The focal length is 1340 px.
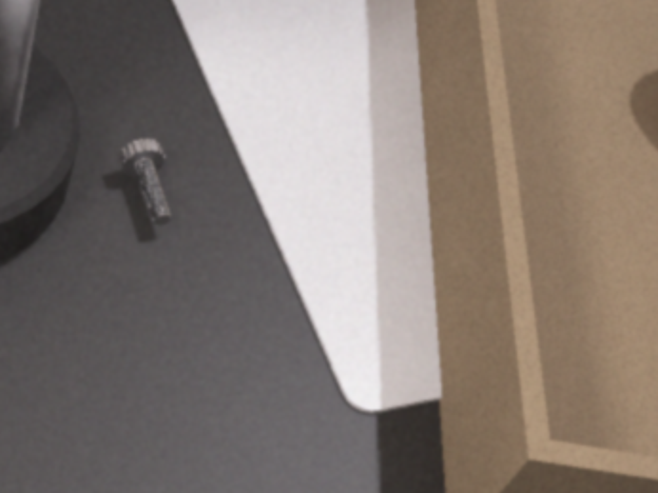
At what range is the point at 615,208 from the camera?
659 millimetres

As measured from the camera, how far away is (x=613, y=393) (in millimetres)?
587

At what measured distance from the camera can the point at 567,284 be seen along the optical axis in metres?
0.62

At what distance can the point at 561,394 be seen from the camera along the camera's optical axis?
578 mm

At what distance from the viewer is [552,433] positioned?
564 mm

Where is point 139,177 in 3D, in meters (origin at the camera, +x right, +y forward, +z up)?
(-0.081, 0.573, 0.029)

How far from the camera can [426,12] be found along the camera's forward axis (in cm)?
68.4

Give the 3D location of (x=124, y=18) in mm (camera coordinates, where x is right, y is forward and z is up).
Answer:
(-99, 642, 110)

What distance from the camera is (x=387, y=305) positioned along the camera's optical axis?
1.901 ft

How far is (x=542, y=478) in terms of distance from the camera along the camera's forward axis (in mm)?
472

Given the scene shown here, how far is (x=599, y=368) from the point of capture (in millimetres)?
593
